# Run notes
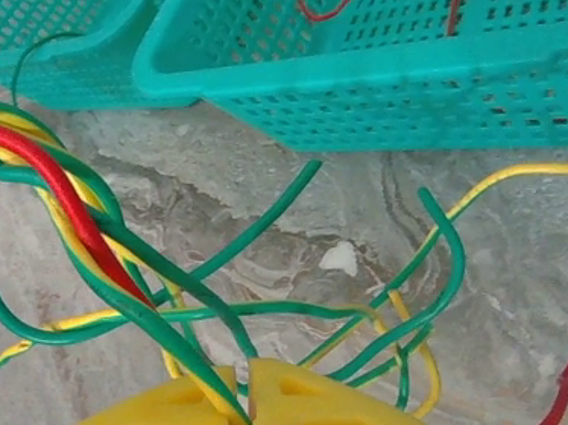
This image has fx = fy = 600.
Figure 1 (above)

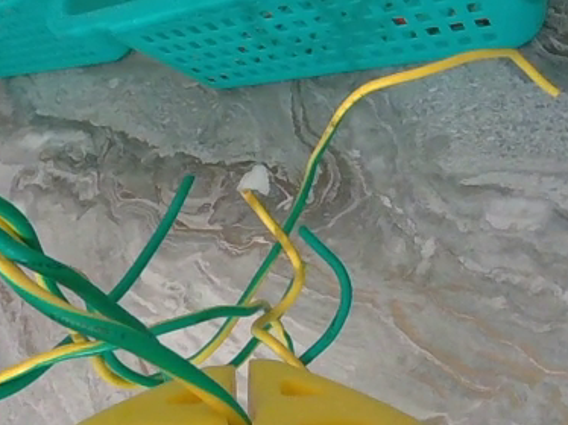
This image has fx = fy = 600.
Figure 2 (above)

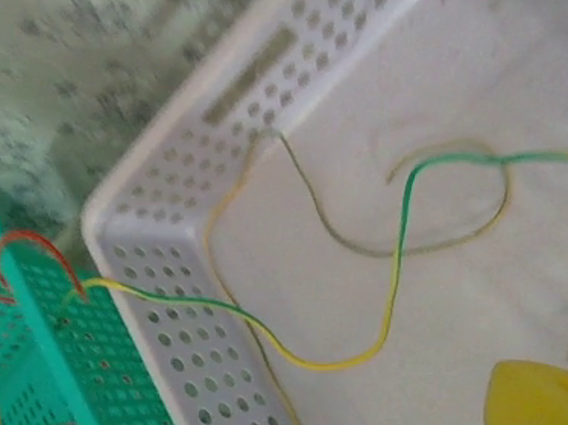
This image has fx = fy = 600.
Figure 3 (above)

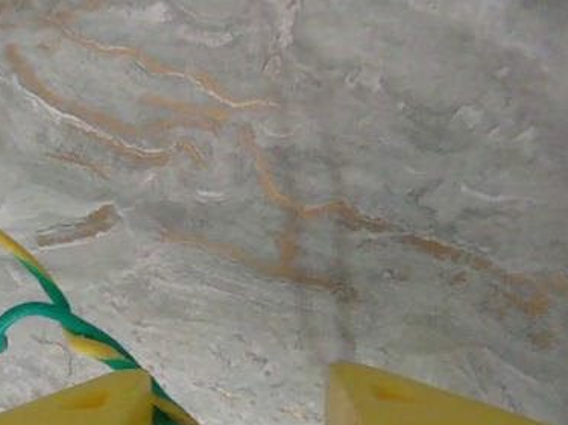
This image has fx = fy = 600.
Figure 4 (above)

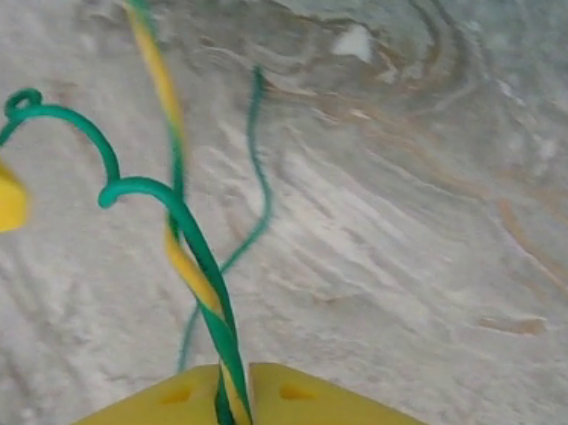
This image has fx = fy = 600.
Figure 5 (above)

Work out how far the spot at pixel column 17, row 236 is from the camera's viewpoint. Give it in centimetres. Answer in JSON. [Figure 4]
{"value_cm": 14.8}
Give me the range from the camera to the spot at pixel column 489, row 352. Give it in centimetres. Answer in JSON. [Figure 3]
{"value_cm": 29.2}
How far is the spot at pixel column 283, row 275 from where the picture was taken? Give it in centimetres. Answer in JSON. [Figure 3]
{"value_cm": 35.1}
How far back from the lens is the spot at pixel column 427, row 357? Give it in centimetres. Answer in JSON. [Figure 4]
{"value_cm": 12.9}
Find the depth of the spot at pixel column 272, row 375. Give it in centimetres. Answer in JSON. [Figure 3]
{"value_cm": 34.8}
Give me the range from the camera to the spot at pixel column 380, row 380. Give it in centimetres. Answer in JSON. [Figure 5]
{"value_cm": 26.3}
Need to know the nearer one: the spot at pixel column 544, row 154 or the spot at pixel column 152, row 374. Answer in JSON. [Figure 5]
{"value": "spot at pixel column 544, row 154"}
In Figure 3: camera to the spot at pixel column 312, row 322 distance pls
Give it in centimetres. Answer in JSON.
{"value_cm": 33.9}
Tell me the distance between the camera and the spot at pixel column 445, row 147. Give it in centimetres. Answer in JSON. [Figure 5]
{"value_cm": 26.5}
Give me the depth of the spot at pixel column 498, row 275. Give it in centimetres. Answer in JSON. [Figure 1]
{"value_cm": 26.4}
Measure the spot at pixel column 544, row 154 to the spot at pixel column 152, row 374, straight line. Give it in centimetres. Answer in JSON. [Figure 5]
{"value_cm": 22.2}
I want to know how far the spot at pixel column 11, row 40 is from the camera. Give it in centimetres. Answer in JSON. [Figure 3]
{"value_cm": 30.8}
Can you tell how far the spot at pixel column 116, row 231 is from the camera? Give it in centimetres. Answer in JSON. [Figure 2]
{"value_cm": 35.7}
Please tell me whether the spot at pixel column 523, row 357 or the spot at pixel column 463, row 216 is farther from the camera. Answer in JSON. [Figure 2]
{"value": "spot at pixel column 463, row 216"}
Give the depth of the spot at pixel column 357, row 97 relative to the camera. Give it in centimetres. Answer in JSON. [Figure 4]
{"value_cm": 12.7}
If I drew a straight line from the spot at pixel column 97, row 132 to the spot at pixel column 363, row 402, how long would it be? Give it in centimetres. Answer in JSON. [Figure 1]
{"value_cm": 44.4}
